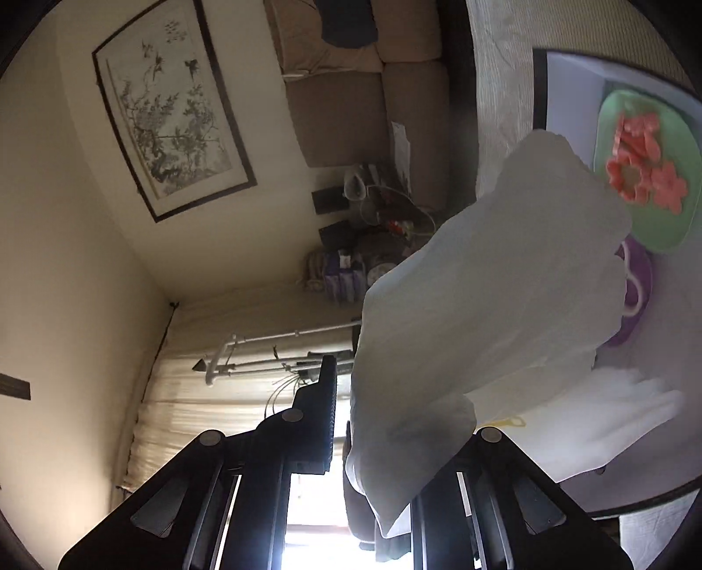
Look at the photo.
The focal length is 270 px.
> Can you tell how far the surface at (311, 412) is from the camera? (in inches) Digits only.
3.3
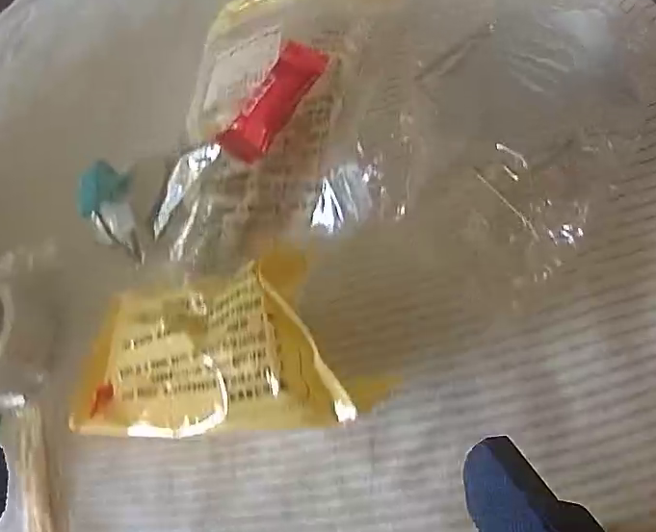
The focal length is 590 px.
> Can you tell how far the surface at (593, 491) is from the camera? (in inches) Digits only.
5.9
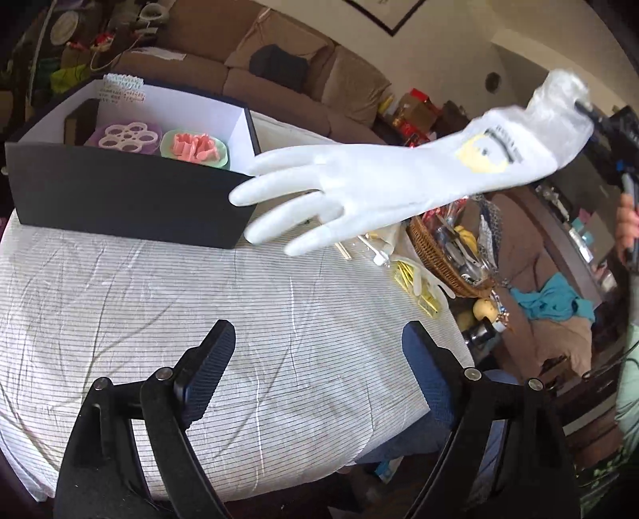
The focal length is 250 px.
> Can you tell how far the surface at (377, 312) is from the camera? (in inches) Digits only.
15.8
